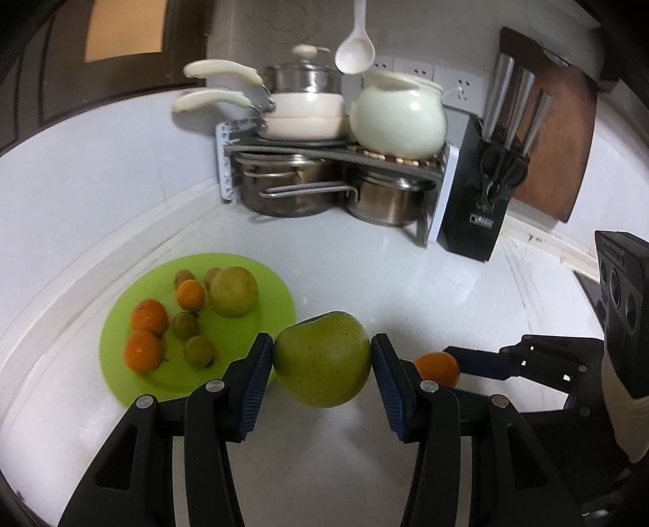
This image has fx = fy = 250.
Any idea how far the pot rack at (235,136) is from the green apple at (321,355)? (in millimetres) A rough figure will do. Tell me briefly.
Looks like 443 millimetres.
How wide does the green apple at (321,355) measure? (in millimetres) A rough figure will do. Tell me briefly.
Close to 44 millimetres.
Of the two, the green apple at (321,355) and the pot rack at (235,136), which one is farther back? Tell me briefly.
The pot rack lies farther out.
